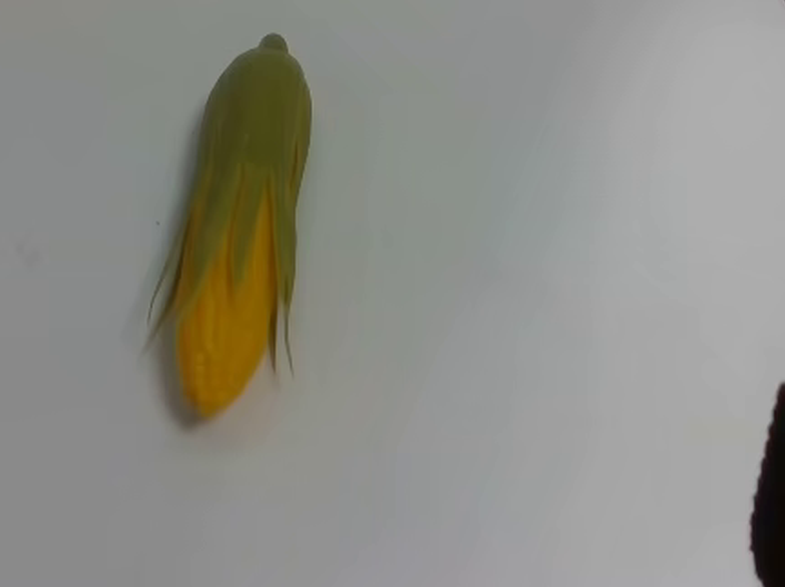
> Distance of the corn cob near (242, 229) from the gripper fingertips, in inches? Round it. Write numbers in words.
thirteen inches
